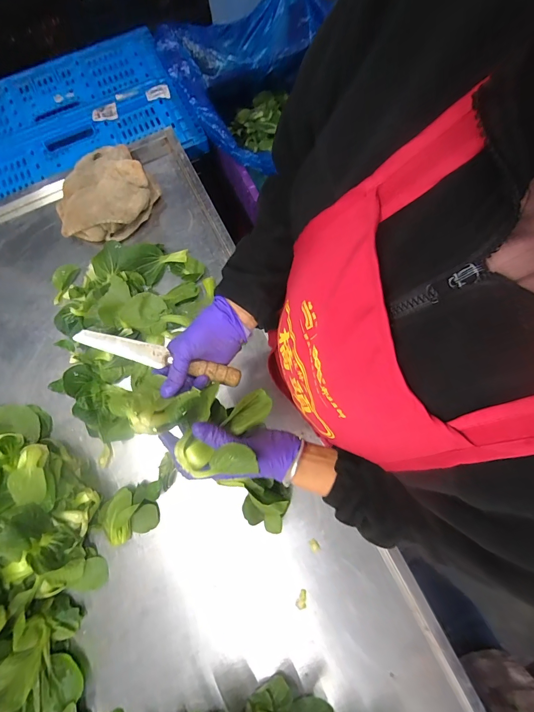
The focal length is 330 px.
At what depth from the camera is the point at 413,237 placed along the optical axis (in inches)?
8.20

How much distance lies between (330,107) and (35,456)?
1.908 ft

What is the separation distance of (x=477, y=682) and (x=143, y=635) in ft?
2.224

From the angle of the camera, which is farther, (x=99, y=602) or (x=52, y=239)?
(x=52, y=239)

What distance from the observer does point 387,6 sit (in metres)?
0.201

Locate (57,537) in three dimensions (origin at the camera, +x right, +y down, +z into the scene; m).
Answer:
(-0.301, 0.260, 0.474)

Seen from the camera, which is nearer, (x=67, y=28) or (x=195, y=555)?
(x=195, y=555)

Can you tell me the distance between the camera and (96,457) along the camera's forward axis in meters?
0.595

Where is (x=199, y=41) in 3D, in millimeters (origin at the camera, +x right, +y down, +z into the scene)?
(-167, -780, 820)

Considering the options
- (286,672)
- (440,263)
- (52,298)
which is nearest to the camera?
(440,263)

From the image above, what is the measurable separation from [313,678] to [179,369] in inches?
21.74

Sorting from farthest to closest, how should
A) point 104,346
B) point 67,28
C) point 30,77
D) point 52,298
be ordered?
point 67,28
point 30,77
point 52,298
point 104,346

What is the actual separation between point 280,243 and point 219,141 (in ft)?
1.554

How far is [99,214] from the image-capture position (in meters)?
0.606

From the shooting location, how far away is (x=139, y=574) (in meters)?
0.554

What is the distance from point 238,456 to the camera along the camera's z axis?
0.367 m

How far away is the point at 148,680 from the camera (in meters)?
0.535

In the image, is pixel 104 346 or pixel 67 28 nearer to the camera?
pixel 104 346

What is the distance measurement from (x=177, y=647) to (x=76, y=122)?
43.63 inches

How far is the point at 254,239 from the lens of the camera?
1.326 feet

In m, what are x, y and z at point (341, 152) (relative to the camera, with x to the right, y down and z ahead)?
(0.053, -0.145, 0.236)

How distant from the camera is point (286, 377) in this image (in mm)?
431

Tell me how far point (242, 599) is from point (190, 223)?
694 mm
